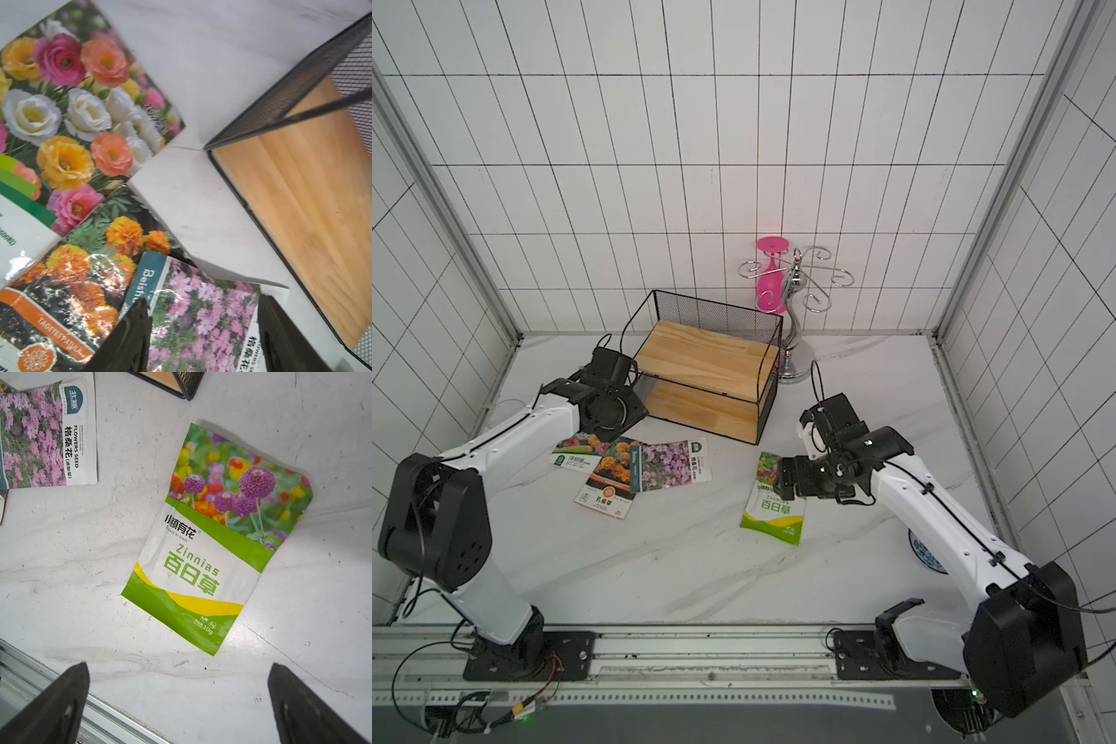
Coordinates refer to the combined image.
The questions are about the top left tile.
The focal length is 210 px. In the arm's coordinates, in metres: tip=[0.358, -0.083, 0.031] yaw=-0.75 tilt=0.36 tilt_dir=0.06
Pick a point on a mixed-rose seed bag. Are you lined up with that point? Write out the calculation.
Mixed-rose seed bag: at (36, 106)
Spot straight below the gripper: (170, 233)
Error right in the picture ~ -0.079 m
Error up in the picture ~ 0.088 m
Picture right, in the arm's axes = (cos(yaw), sin(yaw)) = (cos(-0.75), sin(-0.75)) = (0.732, -0.682)
Picture up, in the arm's axes = (-sin(yaw), cos(yaw)) = (0.682, 0.732)
Move = error right * picture right + error up * picture up = -0.079 * (0.732, -0.682) + 0.088 * (0.682, 0.732) = (0.002, 0.118) m
New position = tip + move = (0.358, -0.083) + (0.002, 0.118) = (0.360, 0.035) m
Distance to move = sqrt(0.002**2 + 0.118**2) = 0.118 m
Lined up (within 0.02 m)? 0.118 >= 0.02, so no
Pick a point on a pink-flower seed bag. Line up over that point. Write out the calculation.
Pink-flower seed bag: at (200, 325)
Spot straight below the gripper: (170, 233)
Error right in the picture ~ 0.021 m
Error up in the picture ~ -0.074 m
Picture right, in the arm's axes = (cos(yaw), sin(yaw)) = (cos(-0.75), sin(-0.75)) = (0.732, -0.682)
Picture up, in the arm's axes = (-sin(yaw), cos(yaw)) = (0.682, 0.732)
Move = error right * picture right + error up * picture up = 0.021 * (0.732, -0.682) + (-0.074) * (0.682, 0.732) = (-0.035, -0.068) m
New position = tip + move = (0.358, -0.083) + (-0.035, -0.068) = (0.323, -0.151) m
Distance to move = sqrt((-0.035)**2 + (-0.068)**2) = 0.076 m
Lined up before the move (within 0.02 m)? 0.076 >= 0.02, so no
